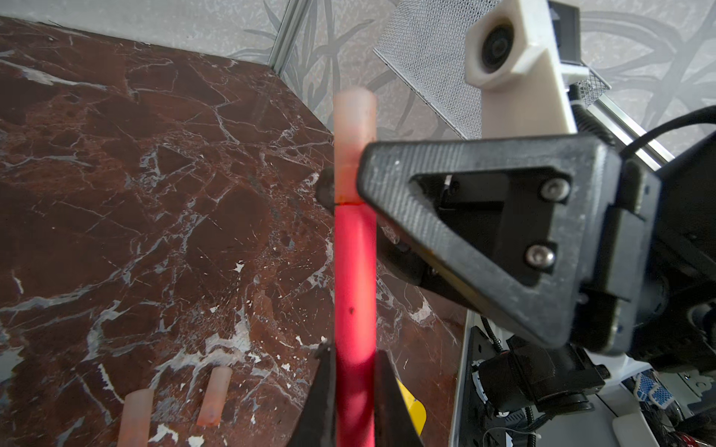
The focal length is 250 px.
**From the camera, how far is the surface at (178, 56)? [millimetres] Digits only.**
443

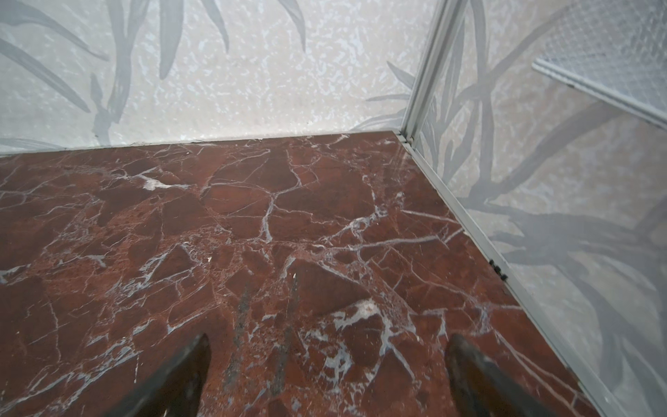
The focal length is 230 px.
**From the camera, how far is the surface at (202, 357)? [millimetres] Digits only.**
87

